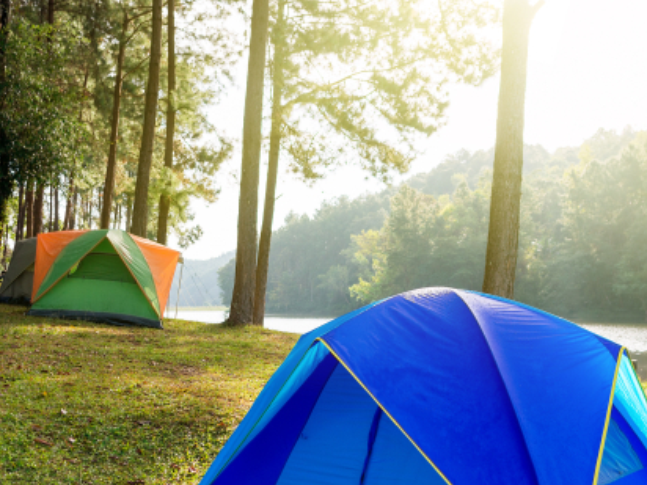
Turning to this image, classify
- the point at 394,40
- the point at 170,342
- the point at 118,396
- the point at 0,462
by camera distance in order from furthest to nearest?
1. the point at 394,40
2. the point at 170,342
3. the point at 118,396
4. the point at 0,462

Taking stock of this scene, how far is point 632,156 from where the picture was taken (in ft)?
161

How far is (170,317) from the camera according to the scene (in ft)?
51.6

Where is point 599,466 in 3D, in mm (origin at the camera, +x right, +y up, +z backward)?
(1354, -1102, -2902)

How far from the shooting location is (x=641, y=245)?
156 ft

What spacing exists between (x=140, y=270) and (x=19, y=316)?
85.9 inches

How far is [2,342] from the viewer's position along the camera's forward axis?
28.6 feet

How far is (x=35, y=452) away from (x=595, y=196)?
5282cm

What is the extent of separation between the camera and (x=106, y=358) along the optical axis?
848 cm

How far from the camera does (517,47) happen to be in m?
7.15

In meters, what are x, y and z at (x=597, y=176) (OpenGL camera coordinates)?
(22.42, 5.22, -50.89)

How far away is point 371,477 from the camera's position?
10.6 ft

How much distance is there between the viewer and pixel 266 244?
15.1 metres

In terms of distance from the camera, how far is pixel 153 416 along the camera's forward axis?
6.07 meters

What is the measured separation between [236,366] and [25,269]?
22.9 feet

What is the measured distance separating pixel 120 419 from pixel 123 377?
1.66 metres

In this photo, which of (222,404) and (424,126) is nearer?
(222,404)

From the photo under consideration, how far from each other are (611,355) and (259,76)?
10.6 meters

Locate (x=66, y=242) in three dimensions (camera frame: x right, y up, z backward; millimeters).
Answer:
(-4616, -76, -12109)

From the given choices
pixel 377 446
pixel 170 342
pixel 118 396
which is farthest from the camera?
pixel 170 342

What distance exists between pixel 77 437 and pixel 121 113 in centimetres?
1750

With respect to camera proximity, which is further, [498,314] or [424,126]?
[424,126]

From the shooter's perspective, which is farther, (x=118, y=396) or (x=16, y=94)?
(x=16, y=94)
